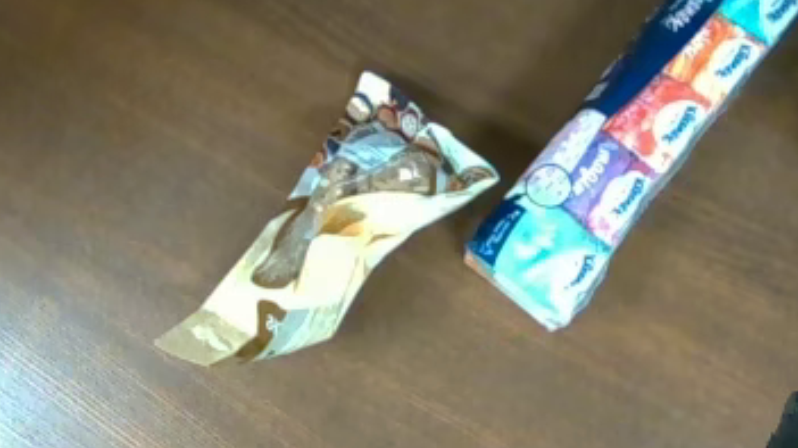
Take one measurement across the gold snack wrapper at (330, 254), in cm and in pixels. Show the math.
Actual size ~ 17.6 cm
Opposite edges: (249, 360), (433, 123)
Size in the image = sqrt((433 - 249)**2 + (360 - 123)**2) = 300 px
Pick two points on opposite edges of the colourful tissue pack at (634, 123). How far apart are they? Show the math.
Actual size ~ 6.7 cm
Opposite edges: (592, 92), (683, 160)
Size in the image = sqrt((683 - 592)**2 + (160 - 92)**2) = 114 px
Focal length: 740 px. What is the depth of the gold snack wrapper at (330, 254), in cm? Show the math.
Depth = focal length * actual size / size in the image = 740 * 17.6 / 300 = 43.4 cm
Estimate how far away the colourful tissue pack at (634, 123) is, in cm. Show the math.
Depth = focal length * actual size / size in the image = 740 * 6.7 / 114 = 43.5 cm
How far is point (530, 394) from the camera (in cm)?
45.5
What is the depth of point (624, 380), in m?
0.455
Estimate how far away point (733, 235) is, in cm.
47.6
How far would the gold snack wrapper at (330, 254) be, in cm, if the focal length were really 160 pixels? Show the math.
Depth = focal length * actual size / size in the image = 160 * 17.6 / 300 = 9.4 cm
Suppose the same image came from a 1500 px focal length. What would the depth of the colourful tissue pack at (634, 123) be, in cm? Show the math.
Depth = focal length * actual size / size in the image = 1500 * 6.7 / 114 = 88.2 cm
